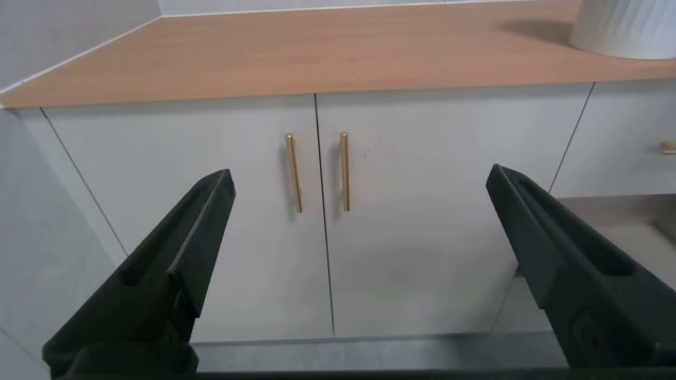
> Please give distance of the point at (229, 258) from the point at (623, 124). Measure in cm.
Just about 69.4 centimetres.
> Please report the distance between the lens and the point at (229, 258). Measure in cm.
67.4 centimetres.
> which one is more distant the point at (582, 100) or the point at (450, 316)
That would be the point at (450, 316).
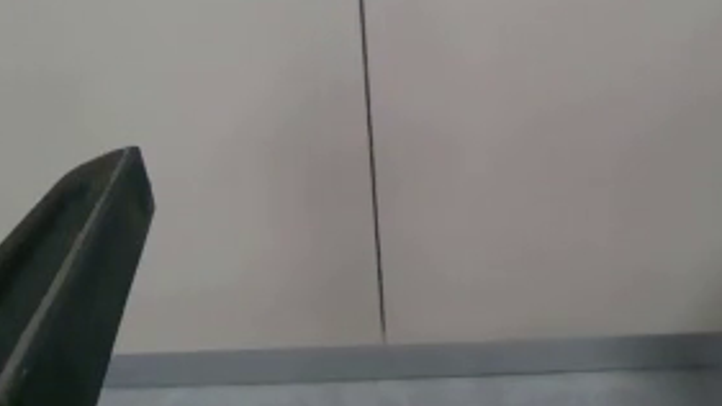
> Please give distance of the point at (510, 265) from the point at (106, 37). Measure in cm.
Just about 39.8 centimetres.
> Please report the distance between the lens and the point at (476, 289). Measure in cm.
79.7 centimetres.
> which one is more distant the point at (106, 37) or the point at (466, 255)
That would be the point at (466, 255).
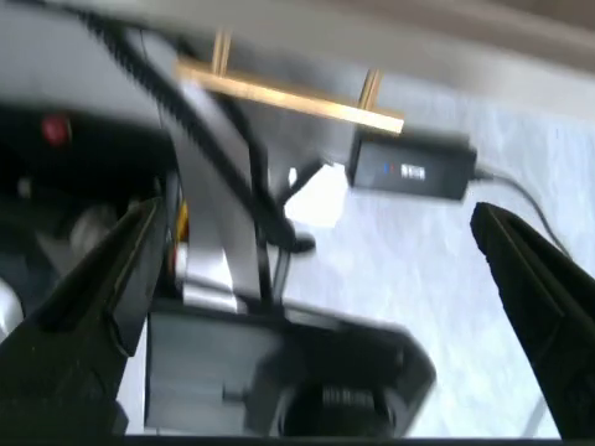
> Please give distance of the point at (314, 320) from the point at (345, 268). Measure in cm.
Just about 56.7 centimetres.
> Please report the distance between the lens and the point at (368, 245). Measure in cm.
84.4 centimetres.
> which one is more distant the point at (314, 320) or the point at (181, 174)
That would be the point at (181, 174).
